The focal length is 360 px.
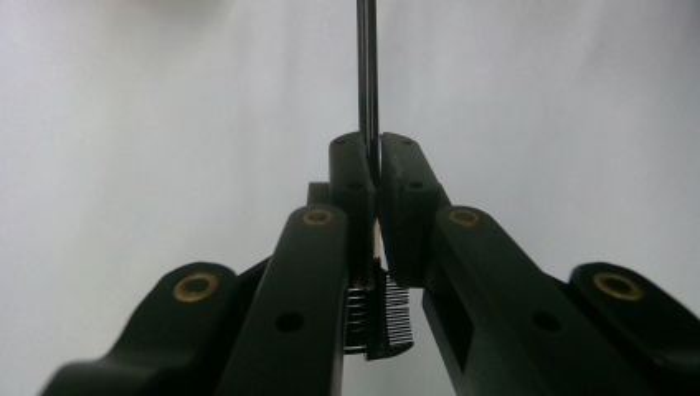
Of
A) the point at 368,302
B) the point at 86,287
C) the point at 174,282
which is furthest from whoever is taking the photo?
the point at 86,287

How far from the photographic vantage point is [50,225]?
177 millimetres

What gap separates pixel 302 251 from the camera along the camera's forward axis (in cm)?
6.9

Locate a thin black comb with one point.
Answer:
[368, 91]

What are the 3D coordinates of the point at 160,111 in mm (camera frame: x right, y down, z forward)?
(-96, -44, 183)

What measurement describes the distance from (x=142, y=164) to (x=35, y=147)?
0.186 feet

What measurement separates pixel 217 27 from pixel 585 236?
217 mm

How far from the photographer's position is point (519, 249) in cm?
7.0

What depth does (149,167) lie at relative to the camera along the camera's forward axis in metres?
0.180

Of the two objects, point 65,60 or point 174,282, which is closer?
point 174,282

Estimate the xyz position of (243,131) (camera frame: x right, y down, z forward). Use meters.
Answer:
(-0.053, -0.034, 0.181)

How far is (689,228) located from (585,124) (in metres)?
0.073

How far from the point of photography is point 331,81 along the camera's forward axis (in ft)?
0.601

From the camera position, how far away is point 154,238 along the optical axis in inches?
6.95

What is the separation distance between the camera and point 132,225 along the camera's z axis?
177 millimetres

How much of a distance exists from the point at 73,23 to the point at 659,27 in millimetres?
311

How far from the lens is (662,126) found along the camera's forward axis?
0.184 metres

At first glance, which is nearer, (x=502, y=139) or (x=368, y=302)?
(x=368, y=302)
